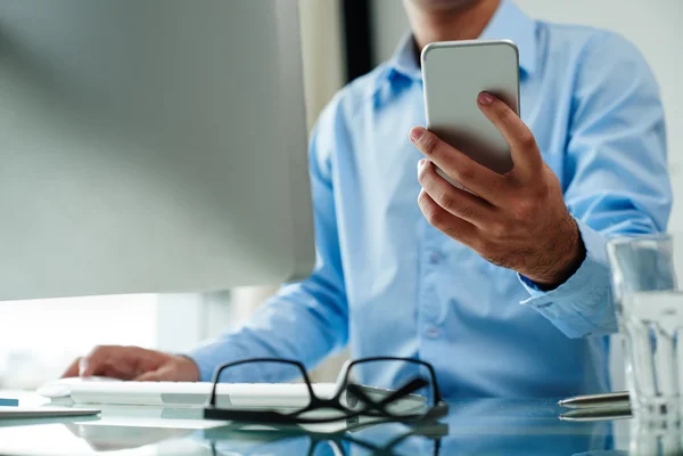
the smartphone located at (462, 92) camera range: 780 millimeters
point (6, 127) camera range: 867 millimeters
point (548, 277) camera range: 926 millimeters
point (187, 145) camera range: 791 millimeters
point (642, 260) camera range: 717 millimeters
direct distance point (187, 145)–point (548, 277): 335 millimeters
